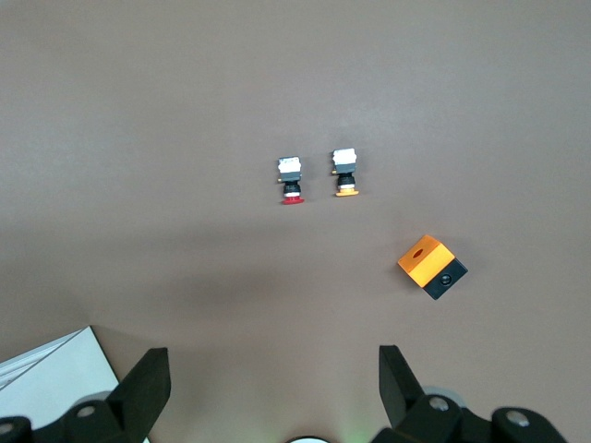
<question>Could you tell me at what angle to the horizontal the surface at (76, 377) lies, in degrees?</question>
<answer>89°</answer>
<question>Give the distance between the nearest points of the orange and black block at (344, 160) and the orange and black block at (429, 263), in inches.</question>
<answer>5 inches</answer>
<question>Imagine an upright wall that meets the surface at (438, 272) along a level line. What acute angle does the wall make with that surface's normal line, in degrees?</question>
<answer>1°</answer>
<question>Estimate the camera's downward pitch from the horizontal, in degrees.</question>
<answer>80°</answer>
